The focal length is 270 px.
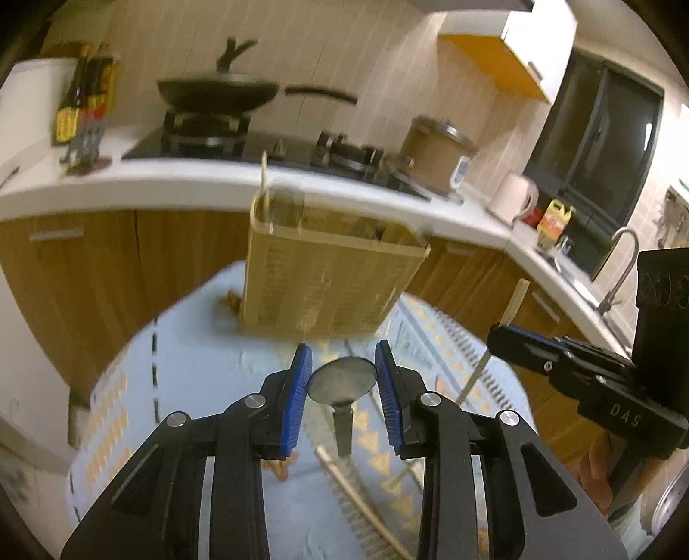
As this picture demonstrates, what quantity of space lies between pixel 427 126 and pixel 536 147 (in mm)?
1042

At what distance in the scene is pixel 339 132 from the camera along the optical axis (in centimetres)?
91.1

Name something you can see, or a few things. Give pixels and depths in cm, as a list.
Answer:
- spoon (342,381): 11.2 cm

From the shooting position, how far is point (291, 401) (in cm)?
8.0

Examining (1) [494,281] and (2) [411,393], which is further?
(1) [494,281]

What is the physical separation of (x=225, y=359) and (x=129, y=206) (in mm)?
277

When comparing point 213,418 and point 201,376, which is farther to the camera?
point 201,376

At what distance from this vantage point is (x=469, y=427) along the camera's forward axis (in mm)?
65

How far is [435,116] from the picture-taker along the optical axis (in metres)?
1.001

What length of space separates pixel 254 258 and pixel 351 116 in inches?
36.11

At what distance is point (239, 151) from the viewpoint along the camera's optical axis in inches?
18.09

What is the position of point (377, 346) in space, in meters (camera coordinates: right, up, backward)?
(0.015, -0.028, -0.118)

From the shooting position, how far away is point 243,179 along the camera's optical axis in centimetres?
35.3

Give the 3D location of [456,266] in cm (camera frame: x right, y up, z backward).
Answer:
(35.8, 6.1, -79.4)

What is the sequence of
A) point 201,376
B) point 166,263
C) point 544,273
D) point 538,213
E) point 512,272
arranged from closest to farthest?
point 201,376 → point 166,263 → point 544,273 → point 512,272 → point 538,213

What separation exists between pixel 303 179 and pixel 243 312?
0.265m

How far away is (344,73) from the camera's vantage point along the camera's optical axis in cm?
74.5

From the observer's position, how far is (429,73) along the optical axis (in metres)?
0.831
